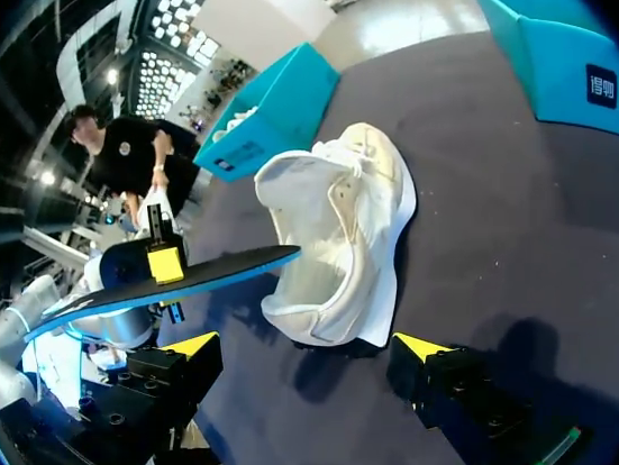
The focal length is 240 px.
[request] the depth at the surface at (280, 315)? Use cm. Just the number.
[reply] 16.3
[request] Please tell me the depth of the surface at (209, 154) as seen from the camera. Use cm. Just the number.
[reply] 56.0
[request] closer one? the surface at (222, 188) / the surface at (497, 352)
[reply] surface at (497, 352)
